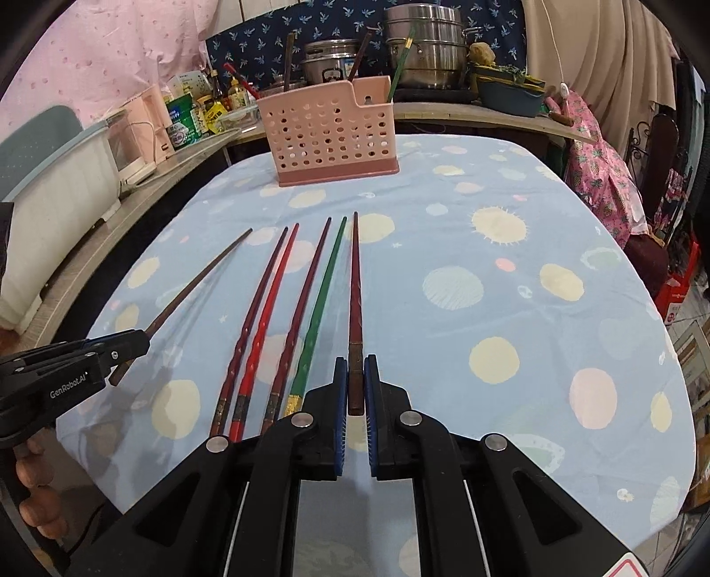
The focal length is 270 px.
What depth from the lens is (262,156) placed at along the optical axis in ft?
1.79

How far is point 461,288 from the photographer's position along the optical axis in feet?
0.67

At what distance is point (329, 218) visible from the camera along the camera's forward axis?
0.966 ft

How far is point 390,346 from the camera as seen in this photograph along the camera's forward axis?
0.594ft

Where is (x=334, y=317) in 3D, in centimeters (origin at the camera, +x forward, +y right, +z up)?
(20.4, -1.6, -1.4)

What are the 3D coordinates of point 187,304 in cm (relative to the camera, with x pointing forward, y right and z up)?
(24.0, -17.1, -0.6)

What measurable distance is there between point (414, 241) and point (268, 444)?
8.84 inches

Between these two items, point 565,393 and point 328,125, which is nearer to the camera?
point 565,393

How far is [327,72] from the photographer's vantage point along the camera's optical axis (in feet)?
2.28

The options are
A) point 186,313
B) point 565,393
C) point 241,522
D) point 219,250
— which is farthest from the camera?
point 219,250

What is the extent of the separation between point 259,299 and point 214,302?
0.05 metres

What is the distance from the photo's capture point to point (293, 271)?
0.25 m

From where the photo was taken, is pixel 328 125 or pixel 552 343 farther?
pixel 328 125

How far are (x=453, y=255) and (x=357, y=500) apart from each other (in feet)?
0.67

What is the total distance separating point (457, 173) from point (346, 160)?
158mm

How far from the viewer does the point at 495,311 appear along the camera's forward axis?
0.606 feet

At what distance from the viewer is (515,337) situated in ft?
0.55

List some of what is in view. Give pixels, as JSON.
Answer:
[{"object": "dark red chopstick", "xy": [355, 284]}]
